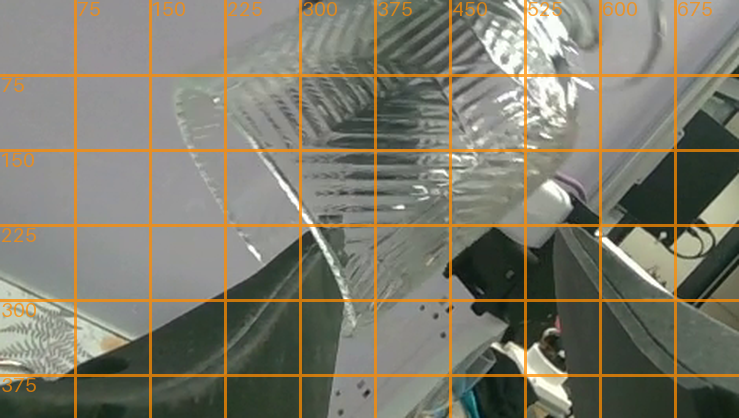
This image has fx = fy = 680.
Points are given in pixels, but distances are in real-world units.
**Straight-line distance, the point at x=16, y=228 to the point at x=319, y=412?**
Approximately 83.0 centimetres.

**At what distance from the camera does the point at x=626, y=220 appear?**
Approximately 111.1 centimetres.

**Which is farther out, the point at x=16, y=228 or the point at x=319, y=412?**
The point at x=16, y=228.

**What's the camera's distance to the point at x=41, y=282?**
Approximately 88.1 centimetres.

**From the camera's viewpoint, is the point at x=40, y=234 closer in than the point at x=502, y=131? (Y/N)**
N.

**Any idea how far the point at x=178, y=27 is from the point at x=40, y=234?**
Approximately 30.1 centimetres.

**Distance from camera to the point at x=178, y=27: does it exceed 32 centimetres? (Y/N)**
Y.

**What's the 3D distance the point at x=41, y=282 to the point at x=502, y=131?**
Approximately 85.9 centimetres.

